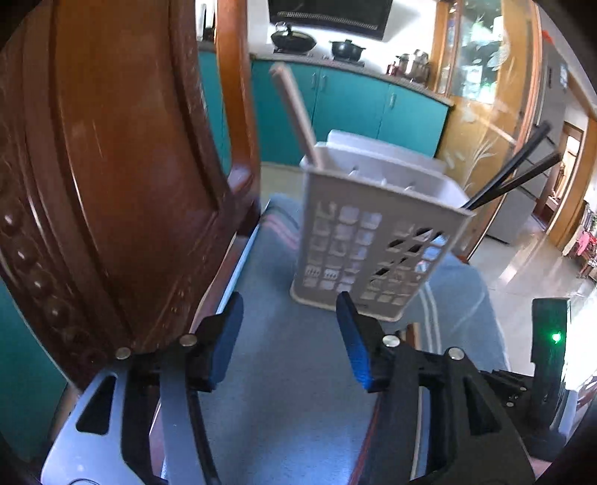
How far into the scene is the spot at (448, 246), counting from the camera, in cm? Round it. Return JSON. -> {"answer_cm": 16}
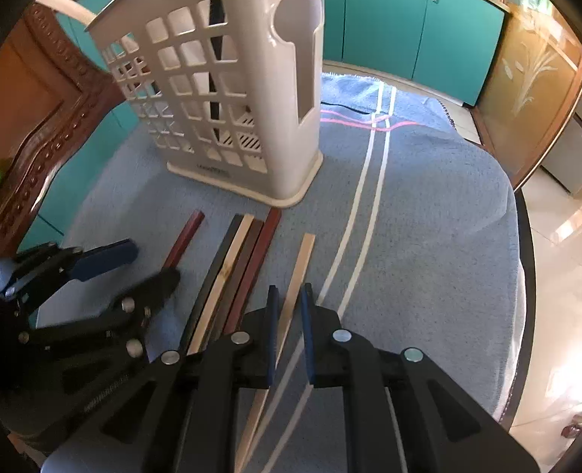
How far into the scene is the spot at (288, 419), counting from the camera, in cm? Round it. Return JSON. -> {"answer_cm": 9}
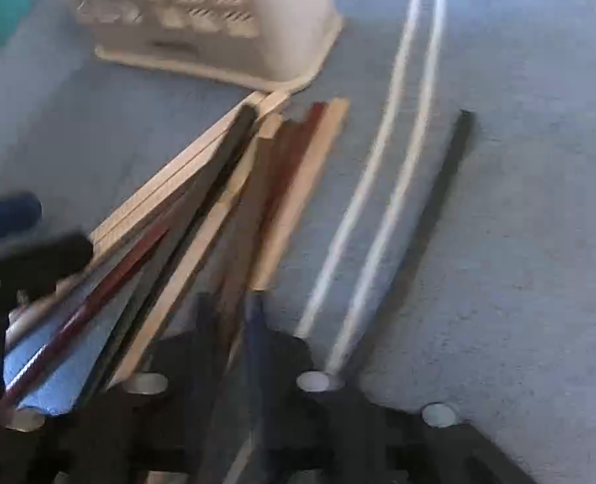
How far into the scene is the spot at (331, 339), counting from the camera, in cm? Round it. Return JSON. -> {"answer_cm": 13}
